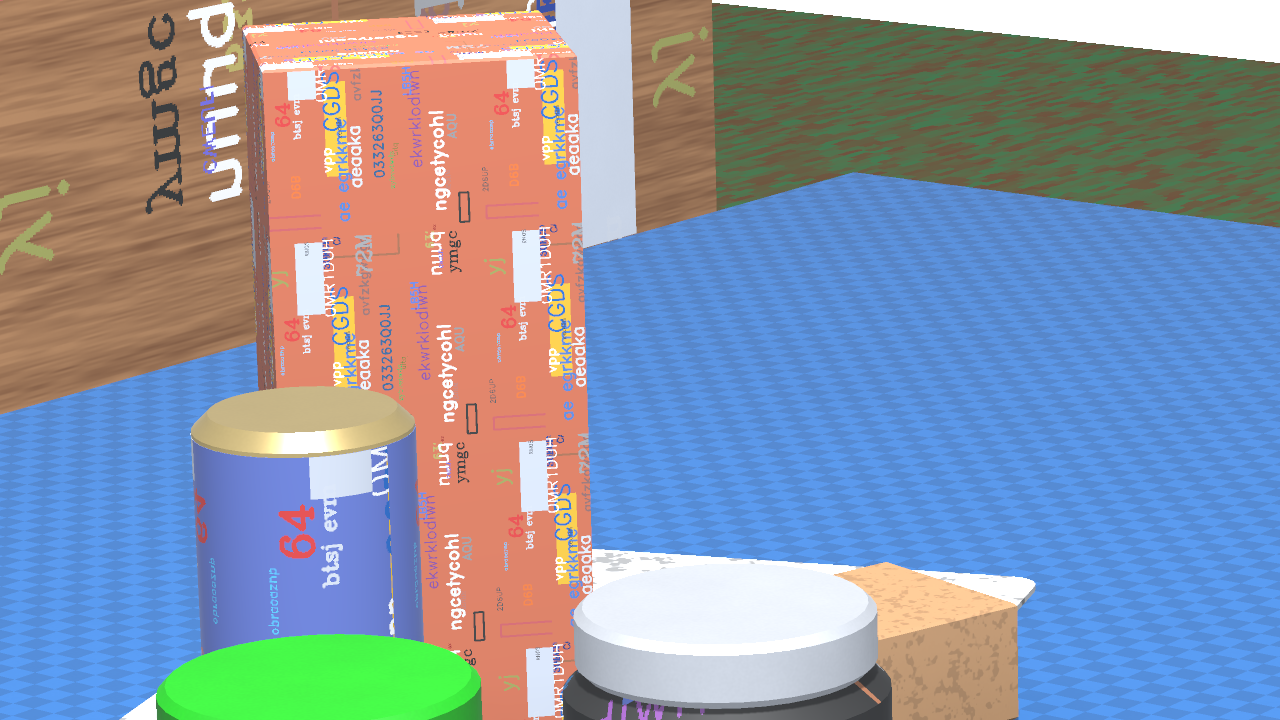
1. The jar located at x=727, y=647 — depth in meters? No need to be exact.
1.1
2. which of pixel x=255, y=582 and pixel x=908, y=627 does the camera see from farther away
pixel x=908, y=627
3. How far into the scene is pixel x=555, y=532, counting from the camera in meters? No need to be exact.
1.3
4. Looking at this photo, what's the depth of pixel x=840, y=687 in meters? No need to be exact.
1.1
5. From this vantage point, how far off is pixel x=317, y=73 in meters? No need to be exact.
1.2
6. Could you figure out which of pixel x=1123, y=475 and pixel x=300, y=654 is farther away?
pixel x=1123, y=475
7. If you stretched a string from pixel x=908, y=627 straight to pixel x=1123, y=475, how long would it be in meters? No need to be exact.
0.3
